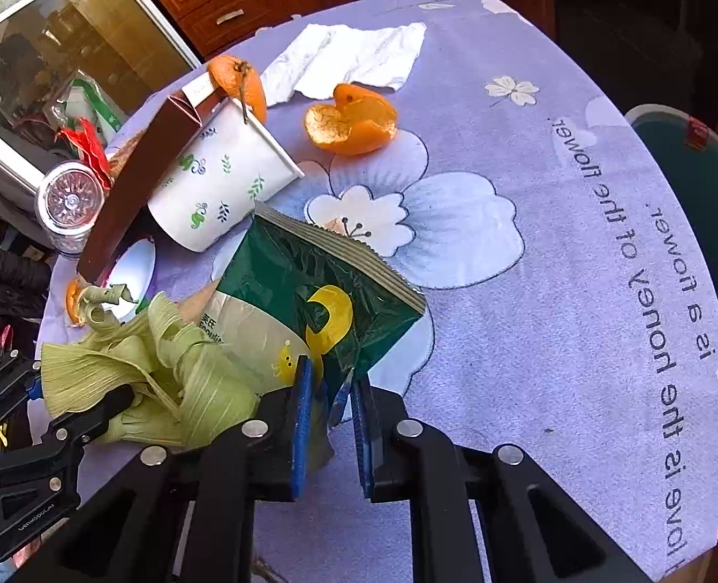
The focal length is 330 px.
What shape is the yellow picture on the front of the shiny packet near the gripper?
It is shaped like a crescent moon.

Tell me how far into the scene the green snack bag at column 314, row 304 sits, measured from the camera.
4.6 inches

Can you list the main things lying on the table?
There is a green snack bag, a white patterned cup, orange peels, a white tissue, a brown box-like piece, and some pale green husks or leaves.

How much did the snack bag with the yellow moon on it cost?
I can't tell the price of the snack bag from this photo.

